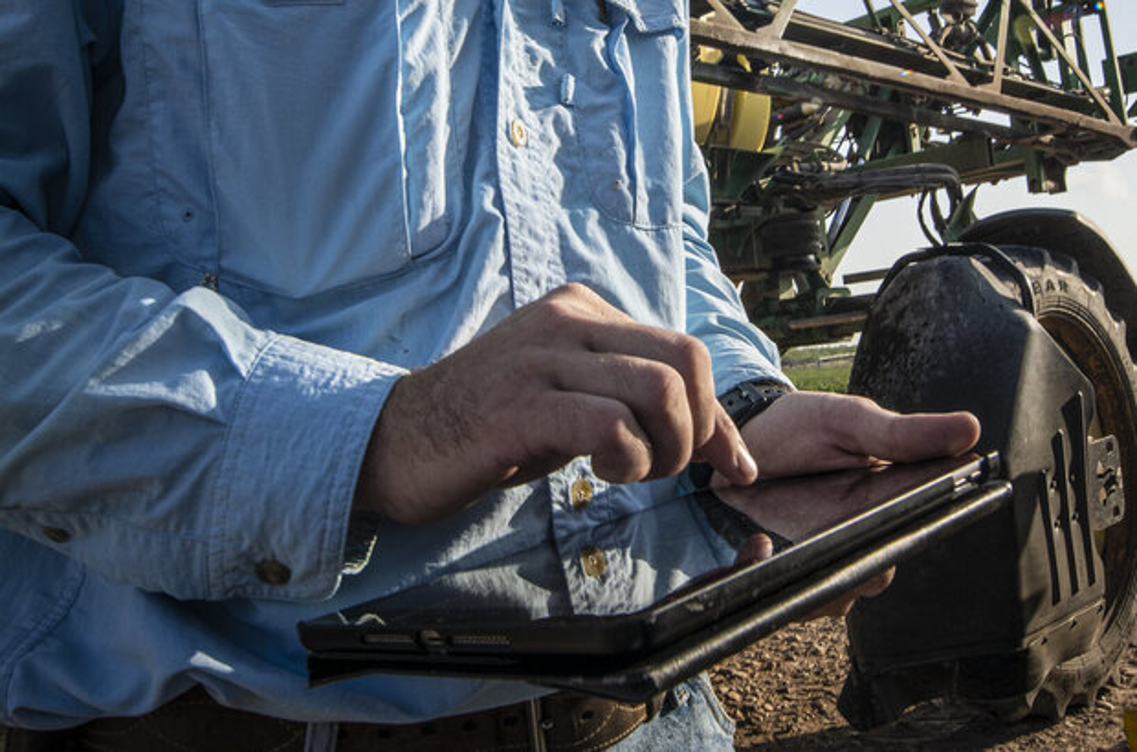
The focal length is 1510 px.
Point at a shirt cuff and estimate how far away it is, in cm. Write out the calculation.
Position in the image: (294, 472)
Opposite edges: (257, 597), (327, 347)
Size in the image = sqrt((327 - 257)^2 + (597 - 347)^2) = 260 px
Actual size: about 9.3 cm
Depth = focal length * actual size / size in the image = 1510 * 9.3 / 260 = 54.0 cm
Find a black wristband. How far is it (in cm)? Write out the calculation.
Position in the image: (739, 415)
Opposite edges: (690, 479), (765, 382)
Size in the image = sqrt((765 - 690)^2 + (479 - 382)^2) = 123 px
Actual size: about 5.9 cm
Depth = focal length * actual size / size in the image = 1510 * 5.9 / 123 = 72.4 cm
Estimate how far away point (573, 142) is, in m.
0.706
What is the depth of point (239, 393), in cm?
55.0
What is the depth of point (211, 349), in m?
0.559
